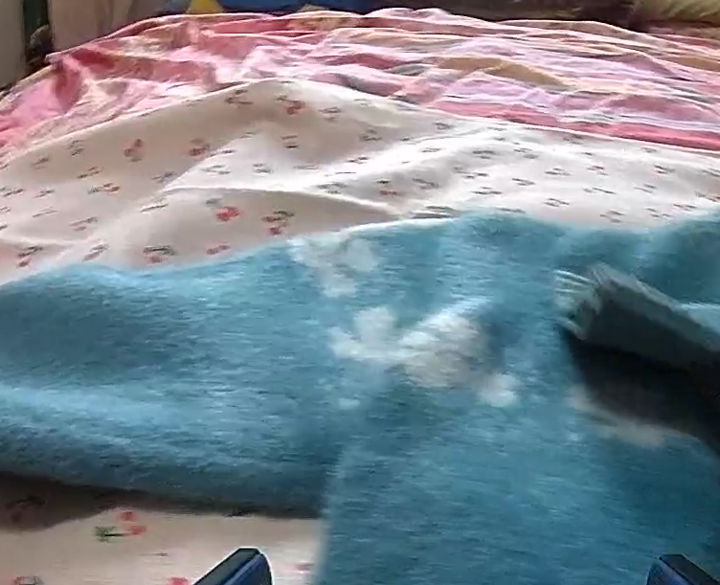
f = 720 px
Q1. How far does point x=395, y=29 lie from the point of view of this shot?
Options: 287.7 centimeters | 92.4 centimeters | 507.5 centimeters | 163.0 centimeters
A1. 92.4 centimeters

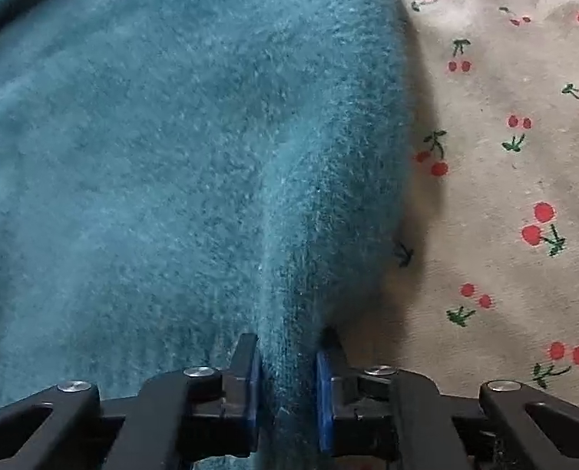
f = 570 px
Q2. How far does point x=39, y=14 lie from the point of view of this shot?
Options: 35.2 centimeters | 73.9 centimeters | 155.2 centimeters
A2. 35.2 centimeters

